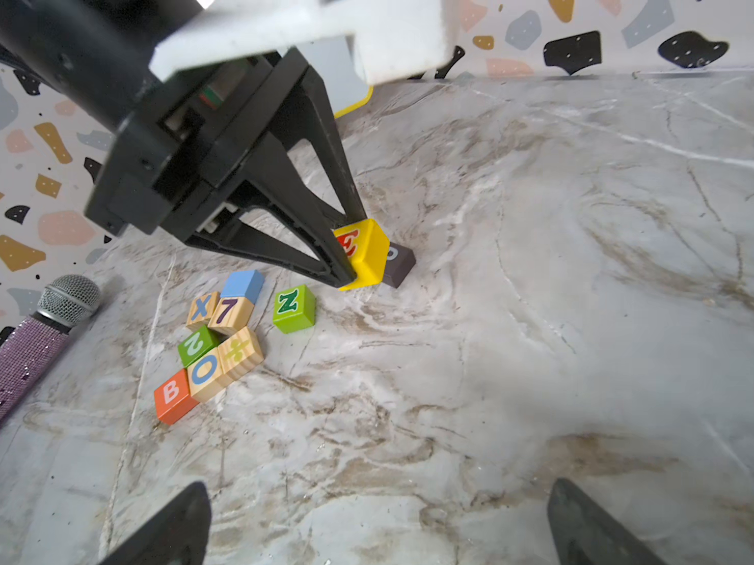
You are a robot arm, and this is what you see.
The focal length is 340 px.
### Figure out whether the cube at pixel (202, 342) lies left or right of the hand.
left

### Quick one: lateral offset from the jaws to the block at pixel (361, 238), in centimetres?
1.1 centimetres left

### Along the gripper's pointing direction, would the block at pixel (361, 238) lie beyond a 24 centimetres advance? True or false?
false

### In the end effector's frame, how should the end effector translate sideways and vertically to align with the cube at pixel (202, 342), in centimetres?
15.5 centimetres left / 7.1 centimetres down

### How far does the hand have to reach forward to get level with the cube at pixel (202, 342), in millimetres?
185 millimetres

